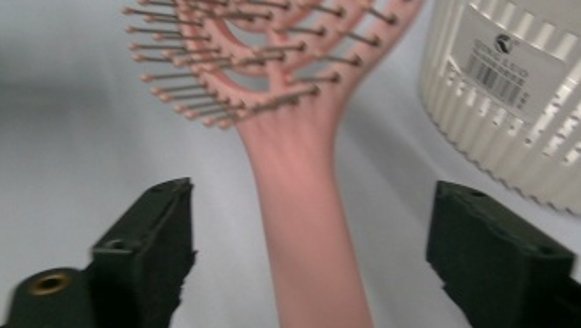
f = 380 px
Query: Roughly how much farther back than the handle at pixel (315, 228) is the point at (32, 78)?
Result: 17.7 centimeters
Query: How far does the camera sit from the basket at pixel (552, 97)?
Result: 14.6 centimeters
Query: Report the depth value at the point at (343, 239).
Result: 8.7 centimeters
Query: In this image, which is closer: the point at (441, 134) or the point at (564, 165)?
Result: the point at (564, 165)
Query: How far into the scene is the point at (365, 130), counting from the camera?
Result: 22.1 centimeters
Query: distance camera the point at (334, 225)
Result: 8.7 centimeters
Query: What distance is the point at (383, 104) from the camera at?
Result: 23.3 centimeters
